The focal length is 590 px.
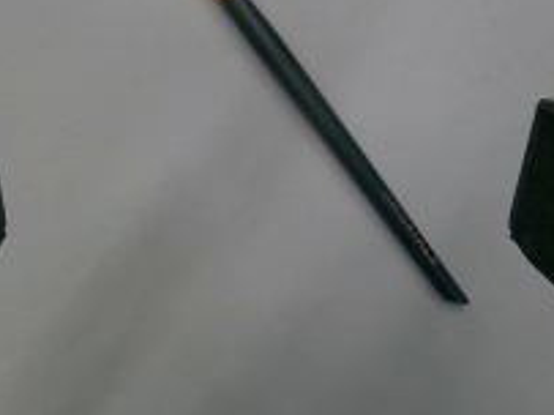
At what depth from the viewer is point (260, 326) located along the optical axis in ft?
0.537

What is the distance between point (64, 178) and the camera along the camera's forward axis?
0.527 feet

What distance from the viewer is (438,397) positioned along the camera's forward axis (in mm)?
168

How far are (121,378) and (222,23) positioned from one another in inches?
4.06

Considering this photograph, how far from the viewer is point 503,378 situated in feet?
0.557

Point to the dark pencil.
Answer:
(328, 113)

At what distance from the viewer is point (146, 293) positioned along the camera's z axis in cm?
16.1

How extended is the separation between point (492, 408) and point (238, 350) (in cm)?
7.1

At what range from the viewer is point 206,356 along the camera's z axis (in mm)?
162

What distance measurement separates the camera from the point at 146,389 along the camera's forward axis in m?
0.159

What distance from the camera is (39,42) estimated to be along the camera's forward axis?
162mm

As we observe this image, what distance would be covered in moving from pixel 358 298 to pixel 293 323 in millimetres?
19

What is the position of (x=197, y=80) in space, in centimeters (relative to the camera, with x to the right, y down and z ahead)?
(-2.3, -3.6, 16.6)

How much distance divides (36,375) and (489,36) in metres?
0.159

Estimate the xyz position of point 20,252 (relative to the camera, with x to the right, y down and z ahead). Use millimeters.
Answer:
(-71, 12, 158)
